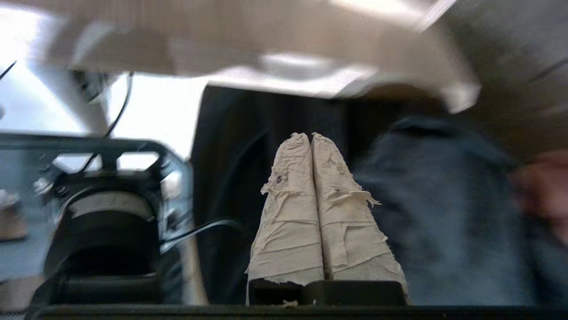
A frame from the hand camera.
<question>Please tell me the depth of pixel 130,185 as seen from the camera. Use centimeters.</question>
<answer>27.8 cm, roughly.</answer>
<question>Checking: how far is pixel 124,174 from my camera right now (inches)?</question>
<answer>I'd say 11.2 in.</answer>
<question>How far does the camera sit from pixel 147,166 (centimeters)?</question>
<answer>It's about 29.3 cm away.</answer>
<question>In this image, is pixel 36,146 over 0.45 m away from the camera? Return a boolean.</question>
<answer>False</answer>
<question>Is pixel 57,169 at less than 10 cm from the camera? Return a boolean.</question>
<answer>False</answer>
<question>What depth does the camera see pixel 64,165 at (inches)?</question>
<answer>Estimated at 10.5 in.</answer>
